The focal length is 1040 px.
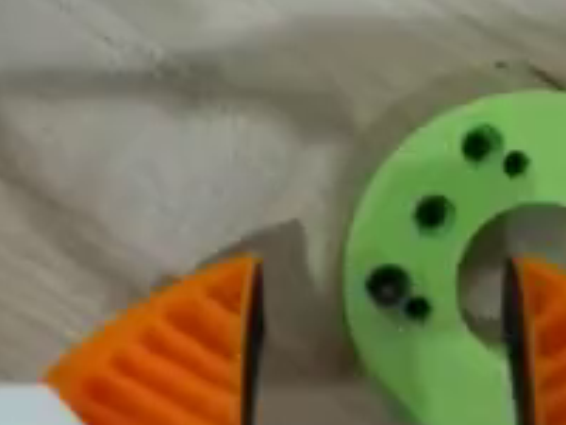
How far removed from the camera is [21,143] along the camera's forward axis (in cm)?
25.7

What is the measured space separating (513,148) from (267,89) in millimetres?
62

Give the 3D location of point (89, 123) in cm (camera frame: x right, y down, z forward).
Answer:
(-4.6, -2.2, 25.6)

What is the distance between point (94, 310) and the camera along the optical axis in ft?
0.852

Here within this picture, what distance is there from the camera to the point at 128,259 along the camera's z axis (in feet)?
0.848

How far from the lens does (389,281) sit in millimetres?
243

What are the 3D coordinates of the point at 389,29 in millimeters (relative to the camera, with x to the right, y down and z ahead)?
(26, -45, 253)

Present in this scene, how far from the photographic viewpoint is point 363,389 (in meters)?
0.259

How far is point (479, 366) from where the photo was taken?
0.237 metres

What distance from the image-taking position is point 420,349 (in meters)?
0.237

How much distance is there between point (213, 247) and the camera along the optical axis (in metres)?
0.258

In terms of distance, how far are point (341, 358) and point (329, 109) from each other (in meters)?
0.062

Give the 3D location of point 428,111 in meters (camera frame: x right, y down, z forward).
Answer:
(0.036, -0.025, 0.254)

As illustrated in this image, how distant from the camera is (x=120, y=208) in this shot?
0.258 m
